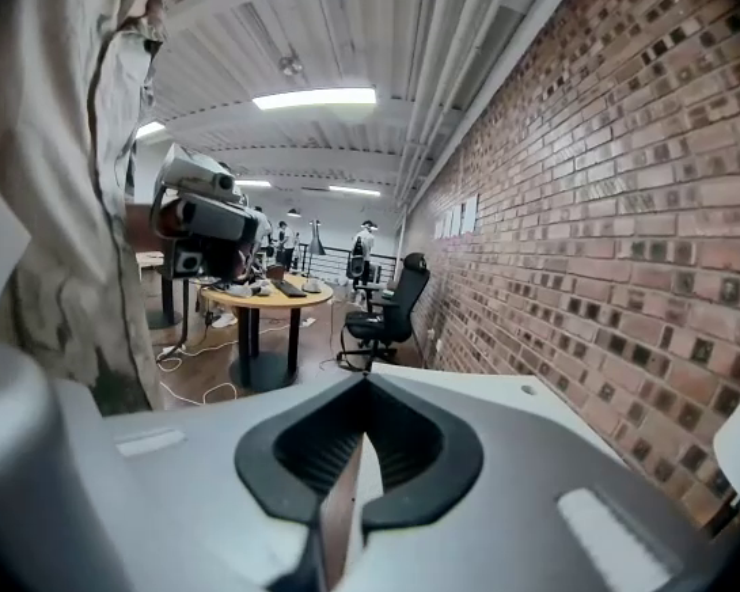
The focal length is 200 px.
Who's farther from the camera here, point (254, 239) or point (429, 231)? point (429, 231)
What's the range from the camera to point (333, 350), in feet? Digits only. 6.8
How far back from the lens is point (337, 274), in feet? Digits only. 16.6
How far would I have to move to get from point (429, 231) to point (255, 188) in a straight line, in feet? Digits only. 15.3
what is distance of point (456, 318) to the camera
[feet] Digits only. 4.7
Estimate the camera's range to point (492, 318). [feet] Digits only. 3.2
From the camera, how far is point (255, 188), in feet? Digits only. 14.7
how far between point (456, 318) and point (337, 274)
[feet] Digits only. 12.9
